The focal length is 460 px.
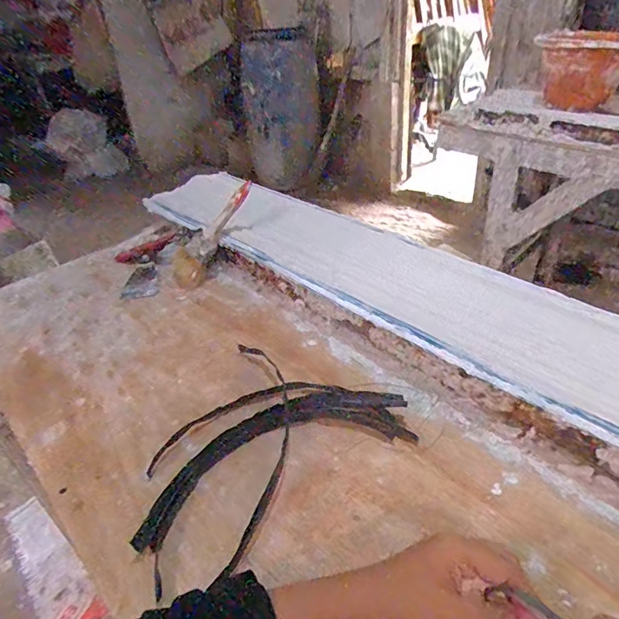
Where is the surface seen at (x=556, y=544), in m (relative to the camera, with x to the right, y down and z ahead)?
(0.213, 0.203, 0.396)

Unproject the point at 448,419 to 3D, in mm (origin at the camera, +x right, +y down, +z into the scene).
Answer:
(154, 122, 507)

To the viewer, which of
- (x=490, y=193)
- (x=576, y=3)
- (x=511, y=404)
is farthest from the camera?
(x=576, y=3)

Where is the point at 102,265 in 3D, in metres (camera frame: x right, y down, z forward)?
(-0.364, -0.078, 0.806)

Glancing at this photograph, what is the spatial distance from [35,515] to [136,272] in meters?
0.913

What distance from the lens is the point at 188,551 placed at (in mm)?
398

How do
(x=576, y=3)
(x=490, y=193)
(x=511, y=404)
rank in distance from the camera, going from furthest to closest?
(x=576, y=3), (x=490, y=193), (x=511, y=404)

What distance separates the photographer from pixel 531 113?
1.255 meters

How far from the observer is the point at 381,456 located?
0.478 m

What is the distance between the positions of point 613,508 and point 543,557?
87 millimetres

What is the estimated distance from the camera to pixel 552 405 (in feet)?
1.433

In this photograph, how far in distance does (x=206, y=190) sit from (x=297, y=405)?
2.226 ft

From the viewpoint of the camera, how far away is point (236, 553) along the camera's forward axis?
0.396 m

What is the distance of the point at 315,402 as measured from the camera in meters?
0.524

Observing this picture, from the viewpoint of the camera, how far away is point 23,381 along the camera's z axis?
0.609 meters

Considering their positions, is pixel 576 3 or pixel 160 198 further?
pixel 576 3

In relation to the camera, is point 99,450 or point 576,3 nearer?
point 99,450

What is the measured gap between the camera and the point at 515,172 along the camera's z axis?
1322mm

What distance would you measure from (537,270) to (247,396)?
1845 mm

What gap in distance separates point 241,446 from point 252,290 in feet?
1.006

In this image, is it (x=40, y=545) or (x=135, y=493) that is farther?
(x=40, y=545)

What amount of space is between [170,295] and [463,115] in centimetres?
111.1

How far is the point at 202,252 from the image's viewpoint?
0.756 m
